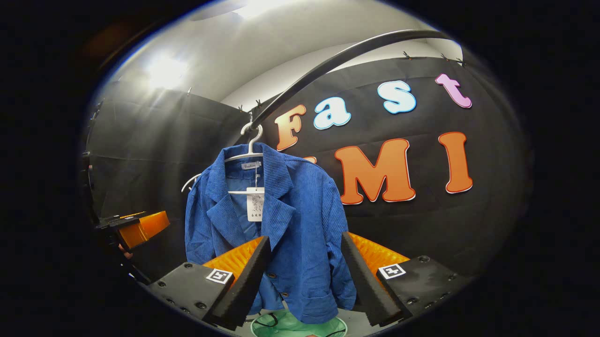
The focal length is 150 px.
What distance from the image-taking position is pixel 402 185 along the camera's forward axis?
55.9 cm

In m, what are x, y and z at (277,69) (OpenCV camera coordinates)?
(-0.372, -1.827, 1.798)

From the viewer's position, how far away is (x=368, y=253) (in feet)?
0.307

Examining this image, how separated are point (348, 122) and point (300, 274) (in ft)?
2.674

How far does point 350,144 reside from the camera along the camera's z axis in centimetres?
75.2

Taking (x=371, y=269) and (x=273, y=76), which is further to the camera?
(x=273, y=76)

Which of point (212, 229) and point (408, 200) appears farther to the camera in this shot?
point (408, 200)

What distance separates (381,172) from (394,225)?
29.5cm

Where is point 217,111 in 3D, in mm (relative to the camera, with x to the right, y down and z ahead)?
(-757, -622, 1090)

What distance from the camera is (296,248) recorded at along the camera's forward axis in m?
0.307

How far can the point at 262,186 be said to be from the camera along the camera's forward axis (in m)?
0.367

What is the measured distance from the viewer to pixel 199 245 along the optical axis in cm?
32.8

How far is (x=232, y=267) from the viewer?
0.258 feet

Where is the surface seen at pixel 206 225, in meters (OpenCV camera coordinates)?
(-0.278, 0.178, 0.347)

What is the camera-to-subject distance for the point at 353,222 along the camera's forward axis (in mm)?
691

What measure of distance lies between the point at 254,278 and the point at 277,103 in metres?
0.291

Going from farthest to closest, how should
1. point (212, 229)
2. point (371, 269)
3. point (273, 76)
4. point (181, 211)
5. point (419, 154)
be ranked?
point (273, 76) → point (181, 211) → point (419, 154) → point (212, 229) → point (371, 269)

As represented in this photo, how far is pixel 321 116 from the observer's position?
2.935ft

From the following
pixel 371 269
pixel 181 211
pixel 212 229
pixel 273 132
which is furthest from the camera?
pixel 273 132

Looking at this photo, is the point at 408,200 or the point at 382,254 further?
the point at 408,200

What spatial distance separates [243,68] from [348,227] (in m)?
2.709

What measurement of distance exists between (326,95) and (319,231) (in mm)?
961

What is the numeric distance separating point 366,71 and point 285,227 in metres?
1.077
